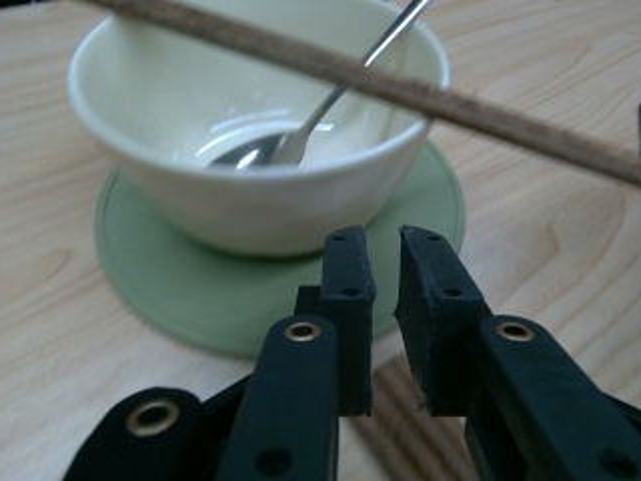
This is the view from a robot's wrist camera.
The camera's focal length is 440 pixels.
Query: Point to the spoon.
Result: 315,115
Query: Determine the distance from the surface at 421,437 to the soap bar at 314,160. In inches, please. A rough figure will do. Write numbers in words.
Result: not found
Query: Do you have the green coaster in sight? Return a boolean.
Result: true
